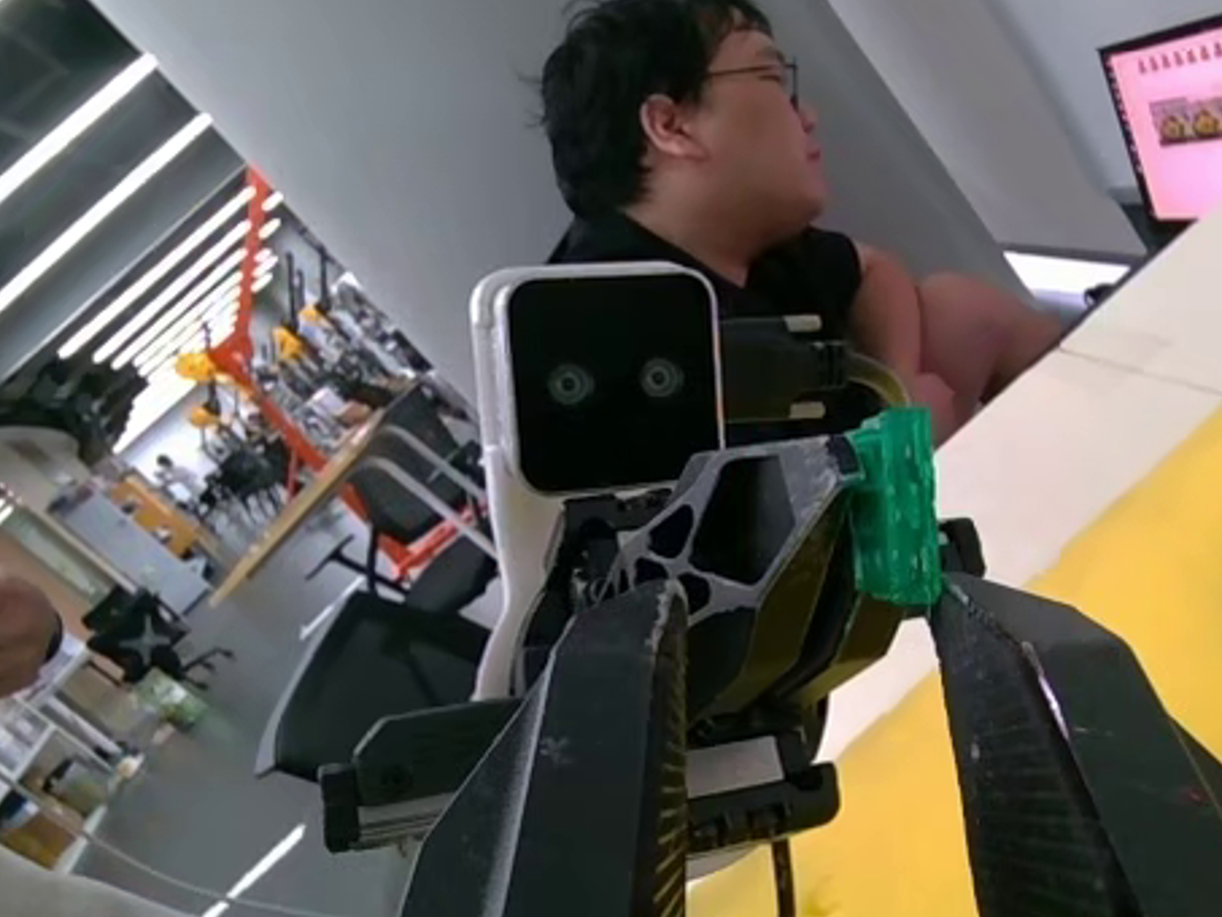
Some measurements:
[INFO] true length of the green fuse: 1.9 centimetres.
